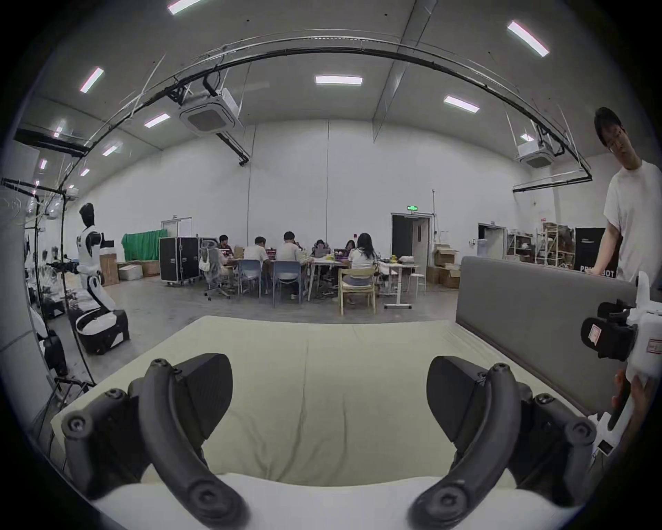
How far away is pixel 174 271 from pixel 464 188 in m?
9.57

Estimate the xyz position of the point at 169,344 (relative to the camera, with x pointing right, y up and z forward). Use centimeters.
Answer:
(-94.3, -45.7, 83.0)

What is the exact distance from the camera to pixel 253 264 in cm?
331.8

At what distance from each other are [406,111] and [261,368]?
709.9cm

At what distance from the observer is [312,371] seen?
784 millimetres

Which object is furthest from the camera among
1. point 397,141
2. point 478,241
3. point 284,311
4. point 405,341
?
point 397,141

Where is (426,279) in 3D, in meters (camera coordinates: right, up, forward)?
(3.243, -0.468, 6.193)

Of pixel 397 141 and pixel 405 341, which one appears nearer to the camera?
pixel 405 341

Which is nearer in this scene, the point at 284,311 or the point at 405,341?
the point at 405,341

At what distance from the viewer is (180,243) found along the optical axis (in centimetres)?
398.9

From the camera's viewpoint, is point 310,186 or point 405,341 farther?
point 310,186

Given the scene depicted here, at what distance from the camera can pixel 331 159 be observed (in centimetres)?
568.1

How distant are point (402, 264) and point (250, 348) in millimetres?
2719

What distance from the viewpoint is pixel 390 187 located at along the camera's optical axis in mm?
5817

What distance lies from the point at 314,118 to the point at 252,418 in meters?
7.43

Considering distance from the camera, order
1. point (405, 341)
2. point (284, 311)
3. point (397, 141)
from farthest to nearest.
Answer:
point (397, 141) > point (284, 311) > point (405, 341)

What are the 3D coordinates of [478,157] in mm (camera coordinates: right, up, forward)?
(5952, 4395, 5635)

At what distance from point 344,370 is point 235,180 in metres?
6.73

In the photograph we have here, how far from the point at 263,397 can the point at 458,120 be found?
796.9cm

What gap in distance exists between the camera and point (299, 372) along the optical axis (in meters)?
0.77

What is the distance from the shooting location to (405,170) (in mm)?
5751

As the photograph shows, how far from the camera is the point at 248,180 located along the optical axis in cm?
568.8

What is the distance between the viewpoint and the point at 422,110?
4372 millimetres
